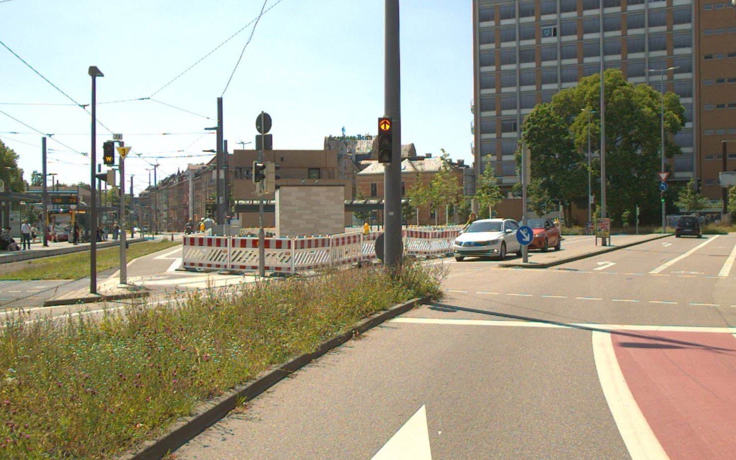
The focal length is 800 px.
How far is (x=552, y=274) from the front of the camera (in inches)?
856

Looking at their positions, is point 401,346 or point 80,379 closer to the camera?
point 80,379

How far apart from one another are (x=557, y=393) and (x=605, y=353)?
2410 mm

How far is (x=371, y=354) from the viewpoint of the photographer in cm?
919

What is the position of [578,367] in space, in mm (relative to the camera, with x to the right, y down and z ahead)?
(2237, 1396, 8524)

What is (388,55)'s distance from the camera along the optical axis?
1516 centimetres

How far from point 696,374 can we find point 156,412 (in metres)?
5.44

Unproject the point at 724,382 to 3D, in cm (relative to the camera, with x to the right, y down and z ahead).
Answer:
(347, 141, 777)

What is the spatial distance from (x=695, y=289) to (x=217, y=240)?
13.8 m

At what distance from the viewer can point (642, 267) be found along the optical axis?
2416cm

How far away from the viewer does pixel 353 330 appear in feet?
33.8

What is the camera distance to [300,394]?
279 inches

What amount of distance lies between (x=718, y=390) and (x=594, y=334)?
347cm

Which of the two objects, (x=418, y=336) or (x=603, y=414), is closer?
(x=603, y=414)

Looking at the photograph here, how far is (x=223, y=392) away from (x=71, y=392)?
131cm

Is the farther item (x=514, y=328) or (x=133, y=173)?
(x=133, y=173)

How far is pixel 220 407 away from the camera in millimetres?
6219

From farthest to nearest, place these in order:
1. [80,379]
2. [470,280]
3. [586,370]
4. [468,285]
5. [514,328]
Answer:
[470,280]
[468,285]
[514,328]
[586,370]
[80,379]

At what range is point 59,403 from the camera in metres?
5.10

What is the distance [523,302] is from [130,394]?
408 inches

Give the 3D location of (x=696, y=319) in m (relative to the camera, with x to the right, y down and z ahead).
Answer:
(5.14, 1.34, 12.49)

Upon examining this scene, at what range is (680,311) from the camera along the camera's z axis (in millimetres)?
13622

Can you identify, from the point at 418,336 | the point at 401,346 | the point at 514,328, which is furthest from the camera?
the point at 514,328
